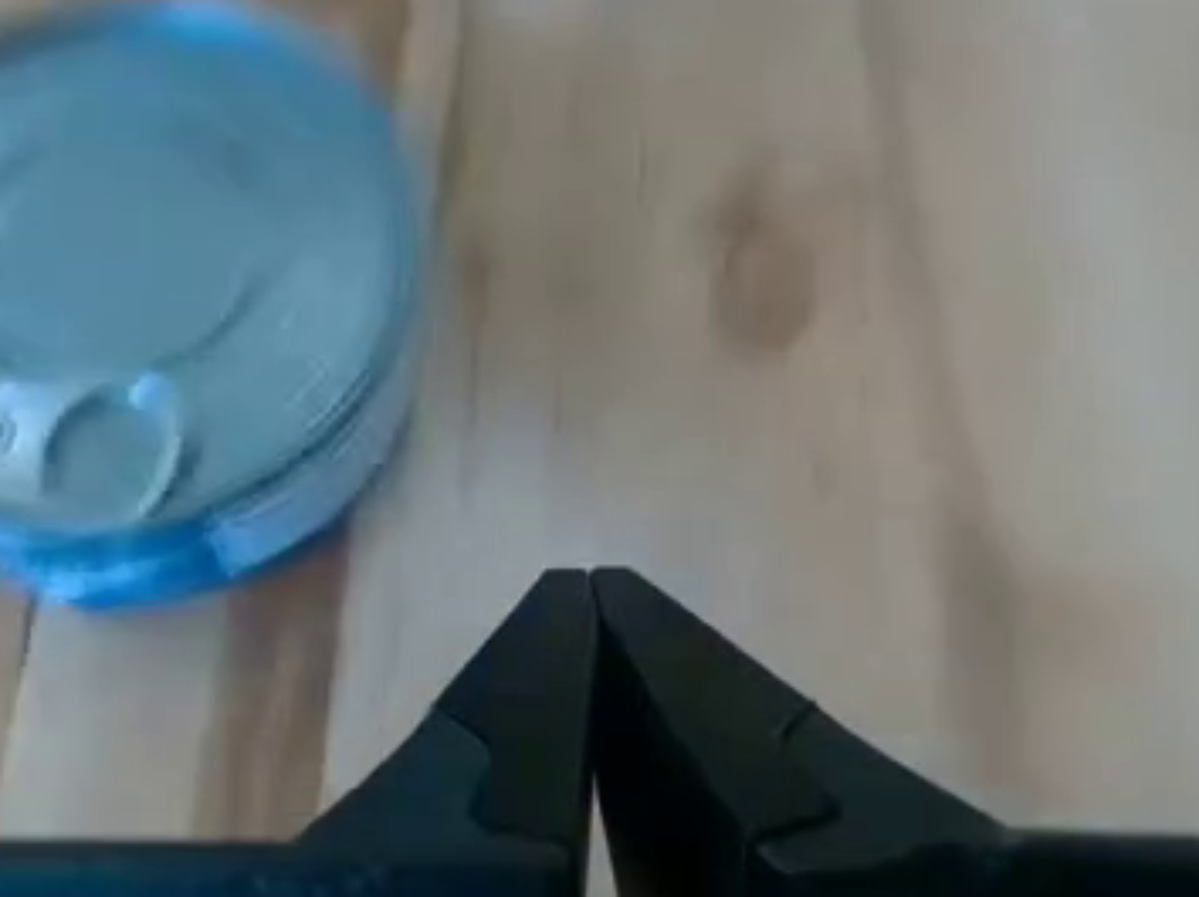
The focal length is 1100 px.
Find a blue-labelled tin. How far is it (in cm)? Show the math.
Location: (103, 248)
Edge pixels: (18, 27), (205, 586)
Apparent span = sqrt((205 - 18)^2 + (586 - 27)^2) = 589 px
Real span ≈ 8.4 cm
Depth = focal length * real span / apparent span = 1100 * 8.4 / 589 = 15.7 cm
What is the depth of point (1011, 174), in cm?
19.8
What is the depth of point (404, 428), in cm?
17.0
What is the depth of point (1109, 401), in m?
0.18
